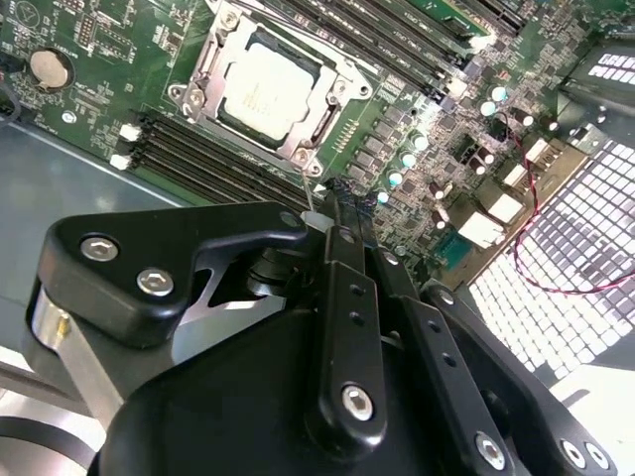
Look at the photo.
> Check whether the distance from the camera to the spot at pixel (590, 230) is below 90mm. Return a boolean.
False
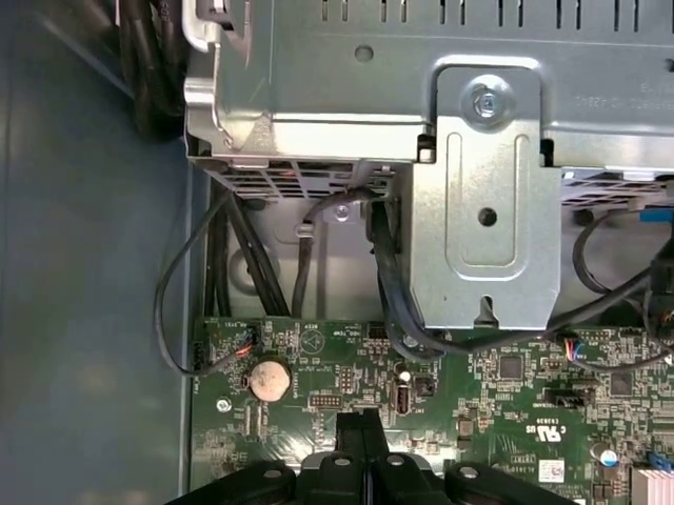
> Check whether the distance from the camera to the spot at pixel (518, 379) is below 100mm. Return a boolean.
False
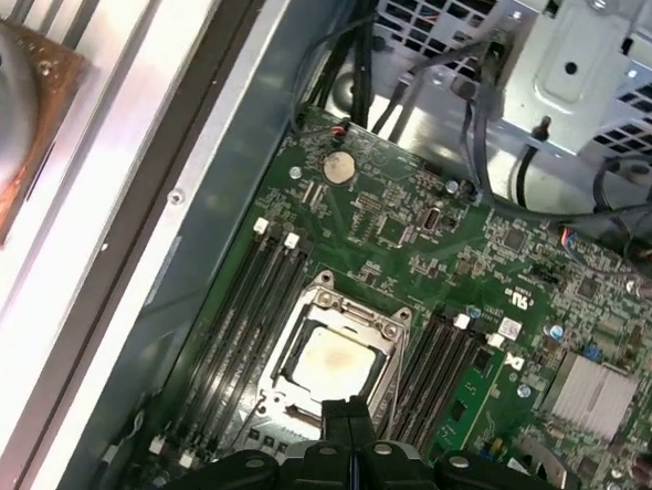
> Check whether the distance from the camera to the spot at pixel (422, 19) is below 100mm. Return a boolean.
False
